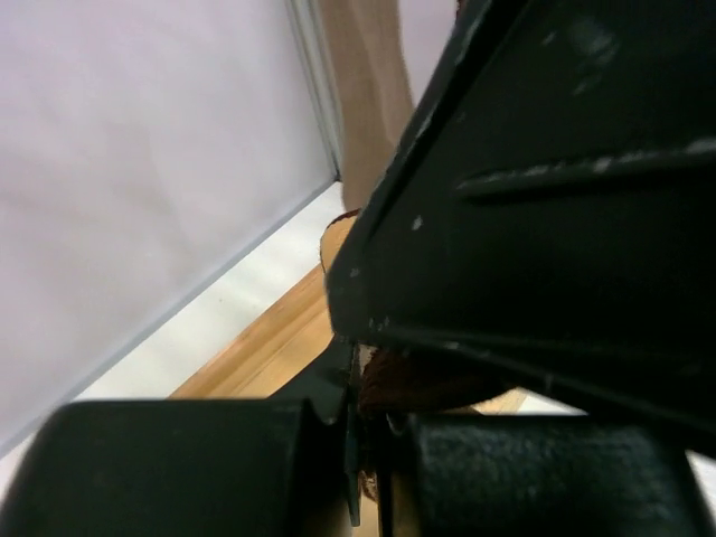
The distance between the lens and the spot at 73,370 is 49.2 cm.
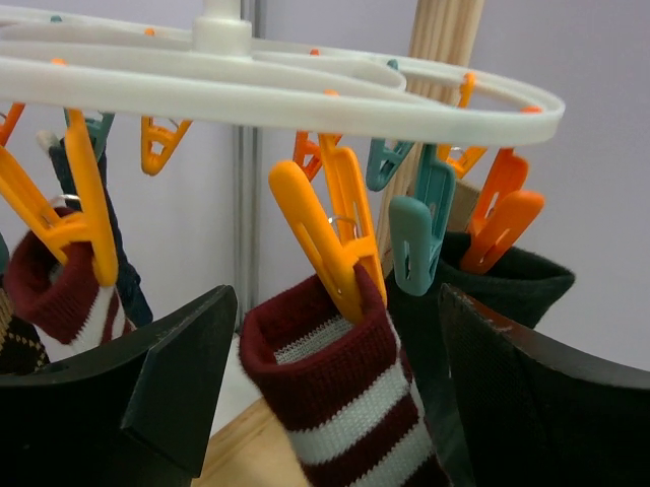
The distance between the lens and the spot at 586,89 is 34.2 cm.
